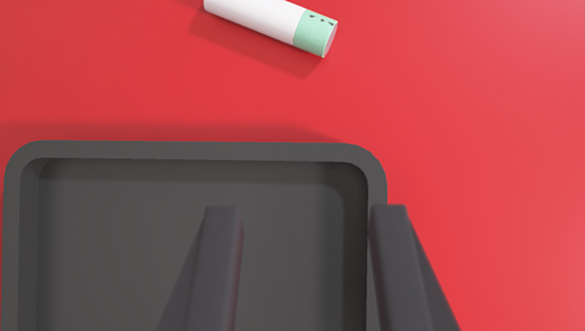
How much distance lies between the battery seen at (279, 22) and the point at (361, 9), point to point?
Approximately 1.3 in
In this picture, how far from the camera is the battery seen at (279, 22)?
Approximately 7.0 in
What's the distance from my viewpoint to the tray seen at (150, 217)?
Approximately 7.6 in
I'd like to know the distance between the point at (105, 171) and the tray seen at (150, 217).
Approximately 1.0 in
Tell me the distance from the camera to the point at (461, 192).
Approximately 7.2 in
